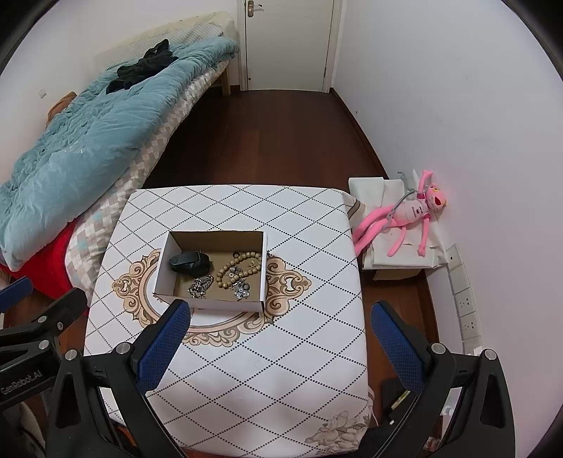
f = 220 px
* **camera depth of the spot at x=190, y=197:** 48.2 cm
* **more remote of the spot at x=119, y=302 and the spot at x=139, y=92:** The spot at x=139, y=92
* **d(the spot at x=139, y=92, the spot at x=306, y=53):** 167.1 cm
* **the spot at x=306, y=53 camera range:** 149.7 cm
